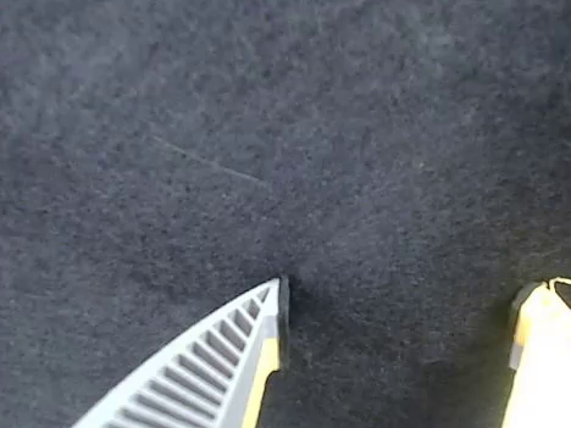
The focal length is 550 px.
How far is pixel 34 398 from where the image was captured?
170mm

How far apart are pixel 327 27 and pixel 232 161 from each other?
38 mm

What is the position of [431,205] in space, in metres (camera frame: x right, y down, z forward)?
(0.034, -0.002, 0.126)

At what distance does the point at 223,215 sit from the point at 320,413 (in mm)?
62

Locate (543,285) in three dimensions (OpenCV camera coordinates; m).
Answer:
(0.060, 0.017, 0.128)

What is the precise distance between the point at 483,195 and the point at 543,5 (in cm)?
4.1

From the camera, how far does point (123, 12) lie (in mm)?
128

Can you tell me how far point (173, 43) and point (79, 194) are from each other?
0.046 meters

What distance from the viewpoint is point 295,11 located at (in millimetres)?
121

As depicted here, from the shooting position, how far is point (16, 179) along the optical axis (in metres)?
0.146

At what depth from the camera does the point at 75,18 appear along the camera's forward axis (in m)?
0.130

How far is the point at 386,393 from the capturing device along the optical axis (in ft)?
0.487

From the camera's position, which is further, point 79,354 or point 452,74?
point 79,354

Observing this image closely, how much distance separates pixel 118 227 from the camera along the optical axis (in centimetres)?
14.6

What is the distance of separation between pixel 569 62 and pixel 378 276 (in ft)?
0.205

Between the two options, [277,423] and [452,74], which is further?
[277,423]

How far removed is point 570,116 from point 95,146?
11.1 cm

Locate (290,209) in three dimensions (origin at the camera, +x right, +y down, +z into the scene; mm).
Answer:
(1, -1, 136)

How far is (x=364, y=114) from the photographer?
12.6cm

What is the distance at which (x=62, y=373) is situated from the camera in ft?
0.544
